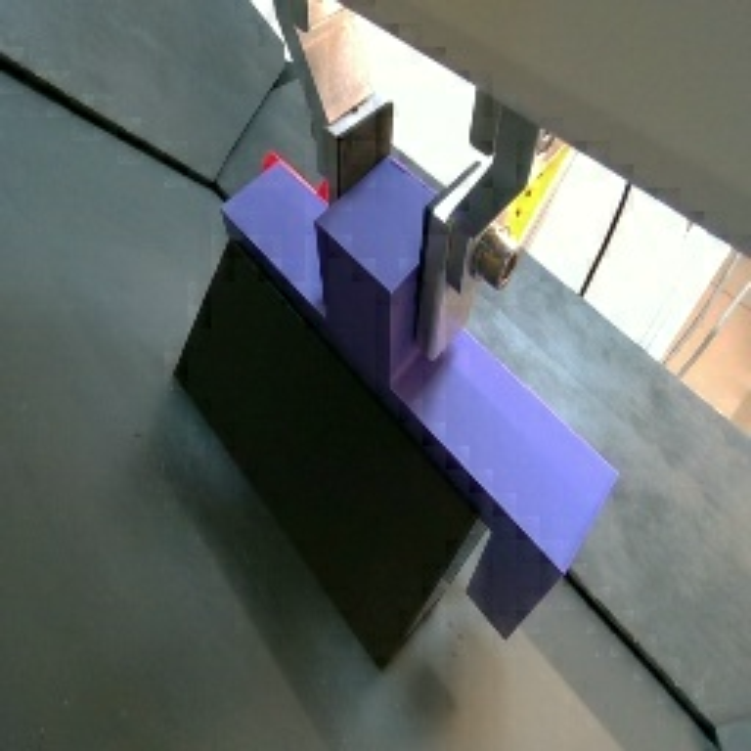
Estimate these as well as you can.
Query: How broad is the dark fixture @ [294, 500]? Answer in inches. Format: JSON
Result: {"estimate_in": 2.0}
